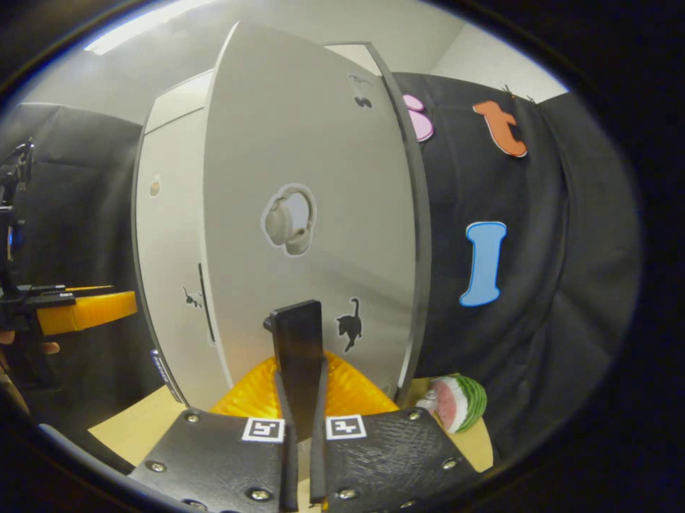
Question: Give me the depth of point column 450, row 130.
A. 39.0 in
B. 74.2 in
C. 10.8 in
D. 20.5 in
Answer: D. 20.5 in

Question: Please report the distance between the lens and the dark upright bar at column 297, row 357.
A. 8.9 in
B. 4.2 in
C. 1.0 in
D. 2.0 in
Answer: B. 4.2 in

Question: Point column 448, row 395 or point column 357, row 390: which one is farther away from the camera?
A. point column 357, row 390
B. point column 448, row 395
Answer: B. point column 448, row 395

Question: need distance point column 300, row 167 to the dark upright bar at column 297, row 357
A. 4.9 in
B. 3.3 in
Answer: A. 4.9 in

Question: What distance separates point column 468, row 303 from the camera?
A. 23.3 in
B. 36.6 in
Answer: A. 23.3 in

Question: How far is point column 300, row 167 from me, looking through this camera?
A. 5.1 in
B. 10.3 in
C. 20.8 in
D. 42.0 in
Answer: A. 5.1 in

